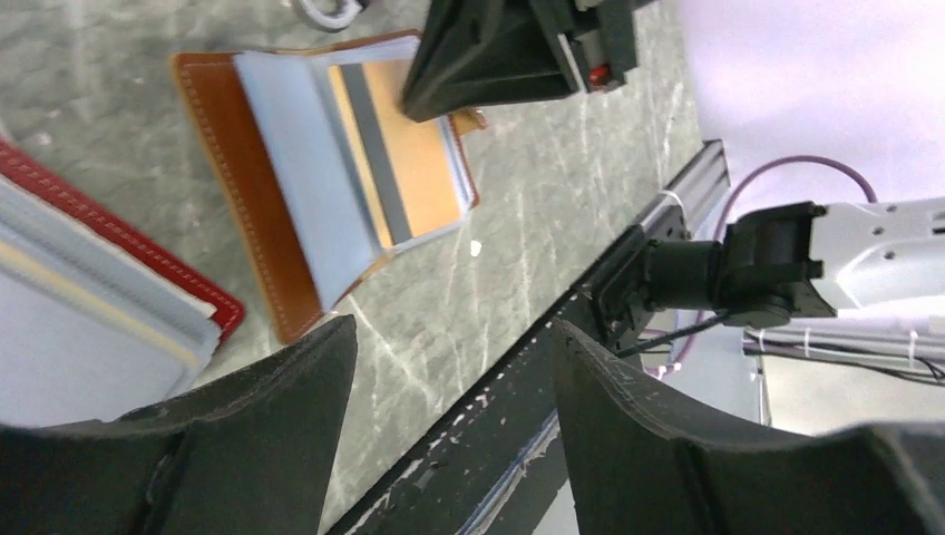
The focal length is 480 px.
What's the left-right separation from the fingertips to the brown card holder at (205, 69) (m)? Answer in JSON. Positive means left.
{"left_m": 0.087}
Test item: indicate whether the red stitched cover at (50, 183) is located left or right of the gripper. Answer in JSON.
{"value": "left"}
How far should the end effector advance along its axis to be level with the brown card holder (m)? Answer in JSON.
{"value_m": 0.077}
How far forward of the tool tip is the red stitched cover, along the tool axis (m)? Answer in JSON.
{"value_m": 0.035}
